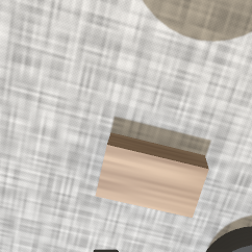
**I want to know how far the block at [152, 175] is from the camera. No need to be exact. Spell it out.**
twenty-one centimetres

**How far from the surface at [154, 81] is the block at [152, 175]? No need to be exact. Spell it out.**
five centimetres

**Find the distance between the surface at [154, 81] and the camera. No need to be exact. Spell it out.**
twenty-one centimetres

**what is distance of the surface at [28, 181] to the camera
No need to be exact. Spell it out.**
twenty-four centimetres

